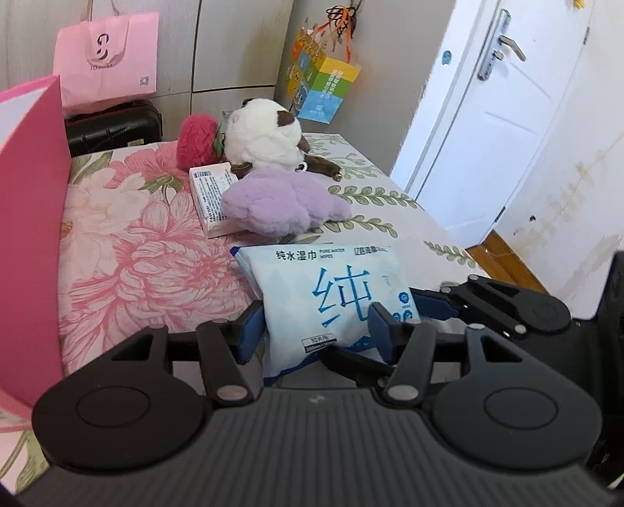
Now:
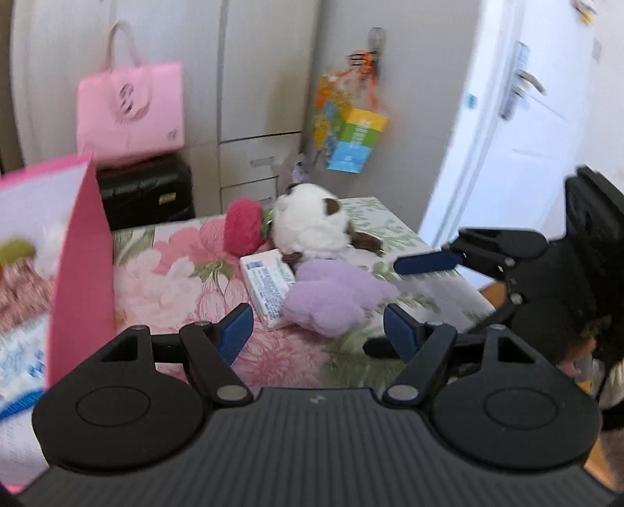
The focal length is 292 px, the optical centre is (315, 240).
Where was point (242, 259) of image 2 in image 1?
[191, 170]
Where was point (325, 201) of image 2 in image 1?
[278, 112]
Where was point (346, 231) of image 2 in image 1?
[299, 145]
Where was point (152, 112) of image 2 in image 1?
[126, 58]
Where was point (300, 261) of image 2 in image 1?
[249, 171]
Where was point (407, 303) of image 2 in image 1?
[362, 224]
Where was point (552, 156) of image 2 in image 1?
[530, 129]
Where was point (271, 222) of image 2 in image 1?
[224, 136]
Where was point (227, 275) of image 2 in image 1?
[176, 187]
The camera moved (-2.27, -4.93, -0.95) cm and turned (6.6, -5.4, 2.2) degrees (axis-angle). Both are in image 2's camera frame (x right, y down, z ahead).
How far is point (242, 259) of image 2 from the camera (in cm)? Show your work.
Same point in image 1: (191, 170)
Lens distortion: too large to triangulate
Depth by eye ≈ 26.5 cm
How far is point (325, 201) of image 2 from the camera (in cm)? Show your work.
Same point in image 1: (278, 112)
Lens distortion: too large to triangulate
Depth by eye ≈ 27.1 cm
